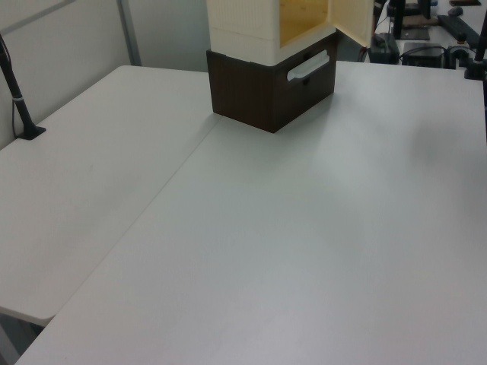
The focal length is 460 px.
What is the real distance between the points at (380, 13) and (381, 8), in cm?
1.2
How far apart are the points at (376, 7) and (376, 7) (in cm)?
0.2
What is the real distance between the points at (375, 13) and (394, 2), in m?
0.099
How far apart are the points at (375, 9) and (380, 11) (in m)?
0.013
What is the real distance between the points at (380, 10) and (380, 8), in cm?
0.4
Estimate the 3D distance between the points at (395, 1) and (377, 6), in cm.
10.1
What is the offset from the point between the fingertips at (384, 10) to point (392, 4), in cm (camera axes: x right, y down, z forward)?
2.8, -2.3, 2.4
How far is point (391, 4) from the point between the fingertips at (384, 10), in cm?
4.4
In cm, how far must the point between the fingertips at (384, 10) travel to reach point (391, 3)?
4.4
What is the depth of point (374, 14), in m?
1.211
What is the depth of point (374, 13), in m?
1.204
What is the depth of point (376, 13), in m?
1.198
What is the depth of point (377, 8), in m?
1.189
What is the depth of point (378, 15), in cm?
120.5
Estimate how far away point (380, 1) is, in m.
1.156
